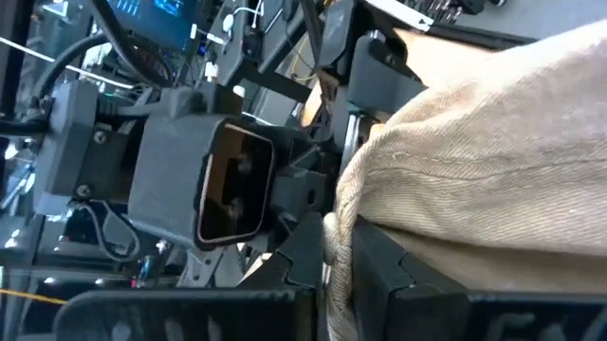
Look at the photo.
Please give distance of the spot at pixel (14, 98) from the spot at pixel (246, 300). (Unit: inches)
Answer: 135.4 in
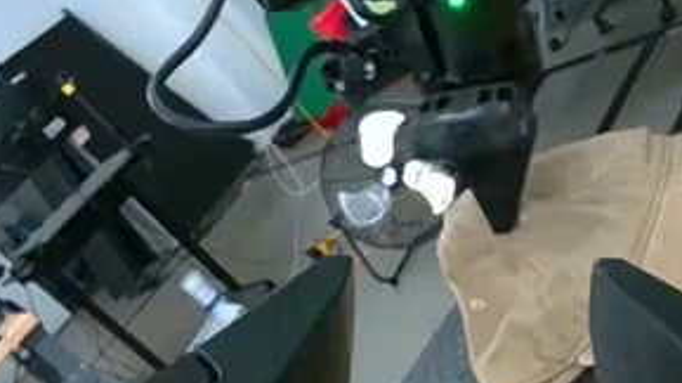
Please give distance of the spot at pixel (12, 91) from the spot at pixel (230, 372). (Unit: inches)
Answer: 120.5 in
